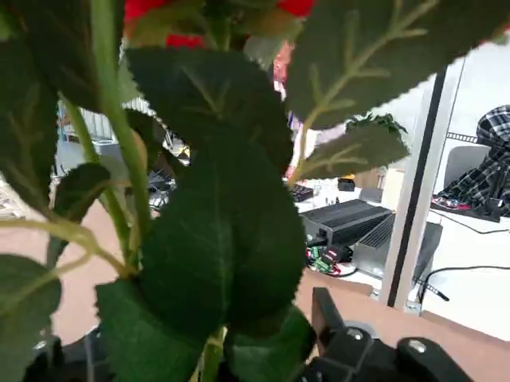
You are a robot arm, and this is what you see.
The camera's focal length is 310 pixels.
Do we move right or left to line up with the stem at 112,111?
Easy: left.
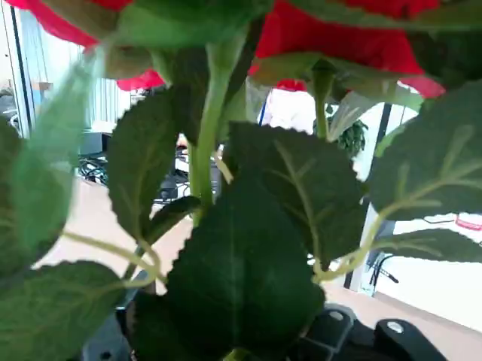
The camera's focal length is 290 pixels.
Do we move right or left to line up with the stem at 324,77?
Easy: right.
